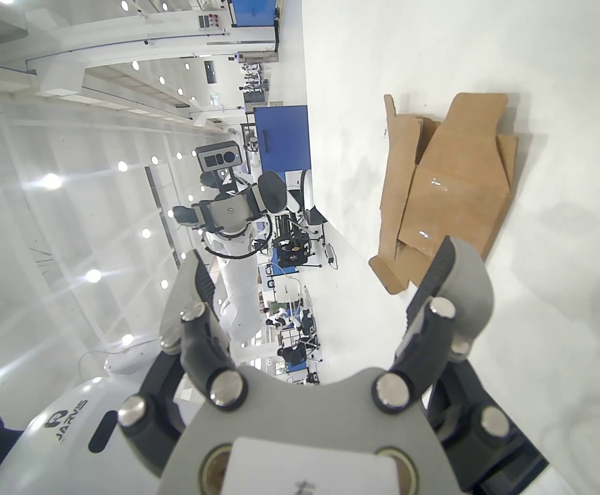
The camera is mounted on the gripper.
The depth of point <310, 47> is 56 cm.
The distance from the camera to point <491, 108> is 14 cm.
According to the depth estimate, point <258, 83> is 573 cm from the camera.
